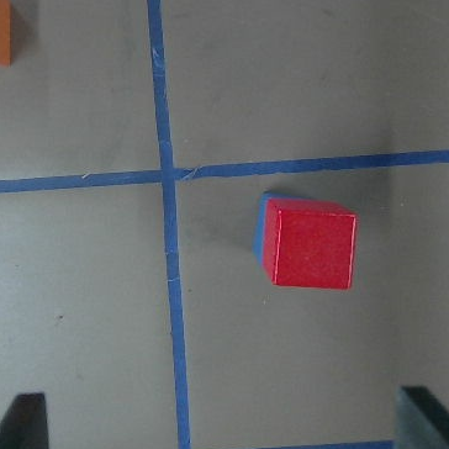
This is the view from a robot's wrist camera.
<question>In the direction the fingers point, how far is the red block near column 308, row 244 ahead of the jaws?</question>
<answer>196 millimetres.</answer>
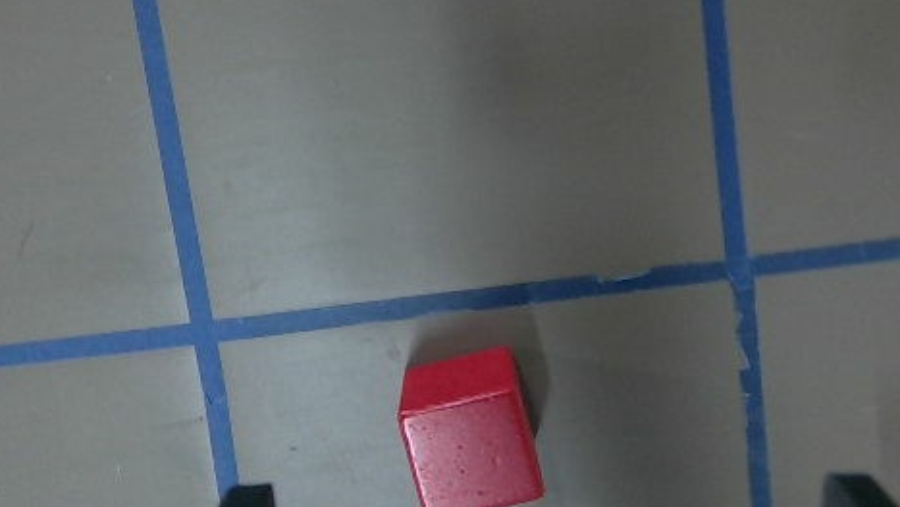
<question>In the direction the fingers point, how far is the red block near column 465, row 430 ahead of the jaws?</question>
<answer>187 millimetres.</answer>
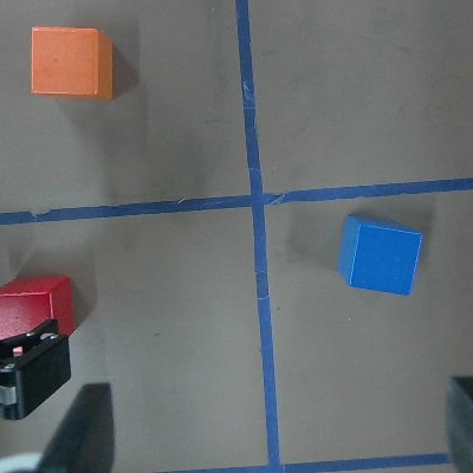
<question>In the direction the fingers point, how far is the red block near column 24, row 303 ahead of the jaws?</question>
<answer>254 millimetres.</answer>
